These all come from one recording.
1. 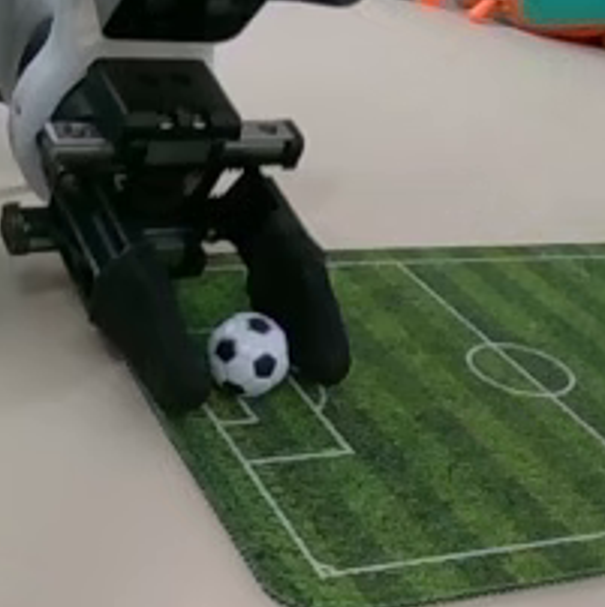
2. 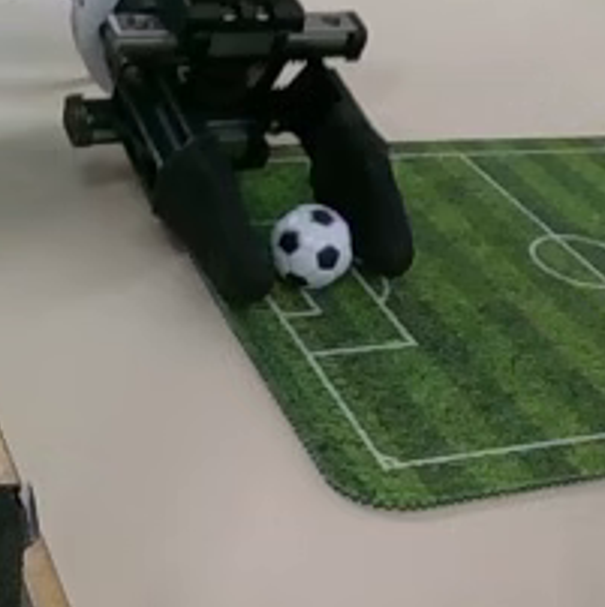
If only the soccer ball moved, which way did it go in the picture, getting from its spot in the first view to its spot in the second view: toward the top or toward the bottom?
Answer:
toward the top
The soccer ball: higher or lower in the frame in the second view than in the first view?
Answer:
higher
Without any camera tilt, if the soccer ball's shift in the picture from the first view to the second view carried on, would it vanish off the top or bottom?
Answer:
top
